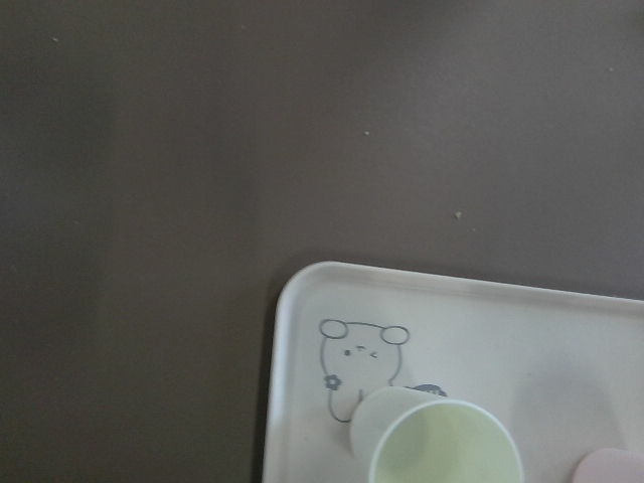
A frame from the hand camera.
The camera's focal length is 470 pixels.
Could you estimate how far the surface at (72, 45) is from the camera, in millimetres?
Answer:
292 mm
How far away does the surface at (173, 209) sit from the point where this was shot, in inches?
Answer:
11.5 in
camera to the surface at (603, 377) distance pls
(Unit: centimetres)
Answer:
33.2 cm
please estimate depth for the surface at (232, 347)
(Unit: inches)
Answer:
11.5 in
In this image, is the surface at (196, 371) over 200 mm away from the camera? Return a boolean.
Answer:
true
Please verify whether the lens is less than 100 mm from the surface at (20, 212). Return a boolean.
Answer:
false
